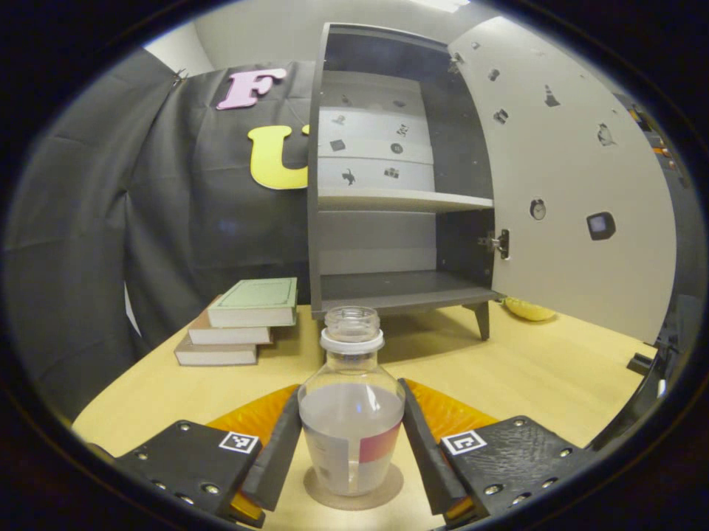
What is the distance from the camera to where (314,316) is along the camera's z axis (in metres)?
0.360

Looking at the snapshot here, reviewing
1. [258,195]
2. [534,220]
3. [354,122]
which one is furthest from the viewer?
[258,195]

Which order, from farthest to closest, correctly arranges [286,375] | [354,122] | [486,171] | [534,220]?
[354,122]
[486,171]
[286,375]
[534,220]

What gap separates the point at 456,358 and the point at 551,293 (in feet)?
0.801

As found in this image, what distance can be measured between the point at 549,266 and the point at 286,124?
0.981 metres

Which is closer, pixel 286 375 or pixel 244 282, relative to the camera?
pixel 286 375

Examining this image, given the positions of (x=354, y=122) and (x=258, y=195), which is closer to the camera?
(x=354, y=122)

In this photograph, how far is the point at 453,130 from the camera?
1.699 ft

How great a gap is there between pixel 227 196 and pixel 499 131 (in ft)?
2.760

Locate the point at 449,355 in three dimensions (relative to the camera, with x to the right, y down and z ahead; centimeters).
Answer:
(20.3, 21.6, 44.1)

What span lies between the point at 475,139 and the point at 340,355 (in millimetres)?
597

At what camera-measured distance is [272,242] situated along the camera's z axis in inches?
30.44

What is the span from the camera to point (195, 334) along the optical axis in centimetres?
36.9

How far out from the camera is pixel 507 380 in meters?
0.317

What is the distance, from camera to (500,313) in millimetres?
643

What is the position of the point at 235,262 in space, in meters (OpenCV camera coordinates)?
(-0.418, -0.015, 0.753)

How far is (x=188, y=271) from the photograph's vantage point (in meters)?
0.711

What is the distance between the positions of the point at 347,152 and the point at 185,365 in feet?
2.424

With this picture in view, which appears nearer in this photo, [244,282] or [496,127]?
[496,127]

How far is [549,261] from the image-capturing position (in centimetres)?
29.0

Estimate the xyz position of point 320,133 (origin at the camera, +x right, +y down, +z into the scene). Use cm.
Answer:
(-10.1, -45.2, 59.9)

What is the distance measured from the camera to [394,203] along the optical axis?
0.454 m

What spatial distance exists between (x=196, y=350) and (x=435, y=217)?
741 mm
